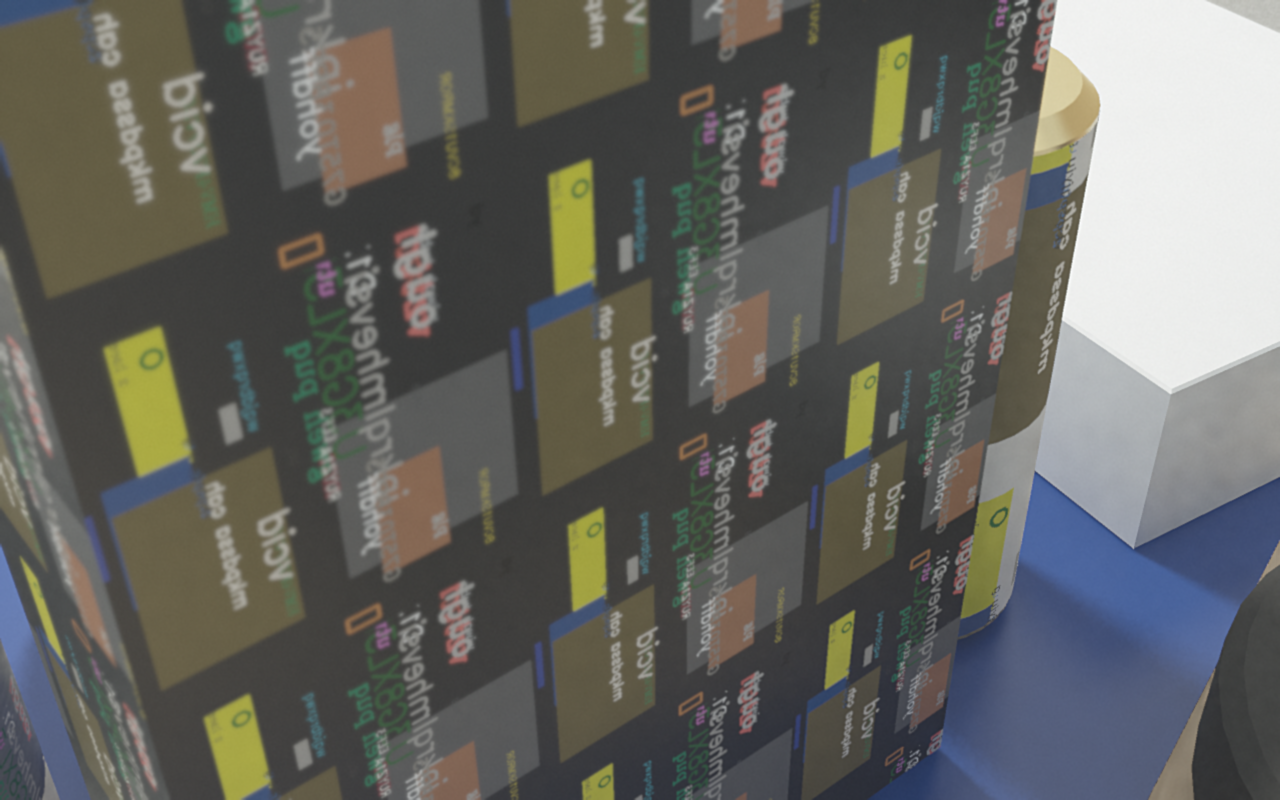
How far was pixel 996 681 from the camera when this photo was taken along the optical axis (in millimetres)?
353

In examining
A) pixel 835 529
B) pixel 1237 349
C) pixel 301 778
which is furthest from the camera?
pixel 1237 349

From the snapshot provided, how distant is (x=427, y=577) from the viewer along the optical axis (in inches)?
8.12

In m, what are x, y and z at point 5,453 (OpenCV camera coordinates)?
(-0.078, 0.007, 0.192)

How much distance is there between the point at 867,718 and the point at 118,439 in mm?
185

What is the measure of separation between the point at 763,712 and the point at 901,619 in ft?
0.116

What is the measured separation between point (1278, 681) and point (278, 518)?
21.3 centimetres

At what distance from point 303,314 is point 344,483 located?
2.5cm

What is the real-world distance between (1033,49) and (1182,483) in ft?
0.588

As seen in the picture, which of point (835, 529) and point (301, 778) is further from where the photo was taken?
point (835, 529)

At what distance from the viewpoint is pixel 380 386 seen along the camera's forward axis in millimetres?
185

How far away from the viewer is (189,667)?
0.187m

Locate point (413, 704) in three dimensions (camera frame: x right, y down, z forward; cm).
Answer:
(-3.2, 4.2, 21.7)

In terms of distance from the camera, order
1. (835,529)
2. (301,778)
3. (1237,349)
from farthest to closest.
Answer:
1. (1237,349)
2. (835,529)
3. (301,778)

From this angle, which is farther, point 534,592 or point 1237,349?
point 1237,349

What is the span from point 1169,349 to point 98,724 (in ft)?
0.849

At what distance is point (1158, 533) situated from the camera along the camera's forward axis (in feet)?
1.277

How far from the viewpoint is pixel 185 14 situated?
147 millimetres

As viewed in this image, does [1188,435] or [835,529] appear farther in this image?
[1188,435]

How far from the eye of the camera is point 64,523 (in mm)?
178

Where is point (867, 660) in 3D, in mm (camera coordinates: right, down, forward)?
(43, 50, 297)

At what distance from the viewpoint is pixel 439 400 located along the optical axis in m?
0.192

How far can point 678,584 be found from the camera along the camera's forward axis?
244mm
